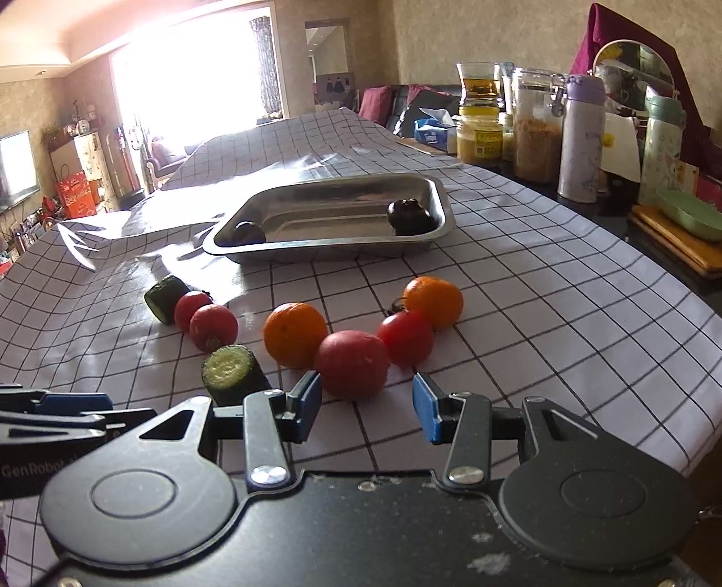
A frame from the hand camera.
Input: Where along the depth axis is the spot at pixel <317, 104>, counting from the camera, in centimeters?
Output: 366.9
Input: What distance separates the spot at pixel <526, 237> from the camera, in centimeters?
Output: 32.4
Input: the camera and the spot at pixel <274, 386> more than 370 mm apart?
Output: nope
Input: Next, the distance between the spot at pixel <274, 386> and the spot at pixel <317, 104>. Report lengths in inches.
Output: 168.6
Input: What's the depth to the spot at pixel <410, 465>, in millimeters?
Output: 149
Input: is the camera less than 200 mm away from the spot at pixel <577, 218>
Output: nope
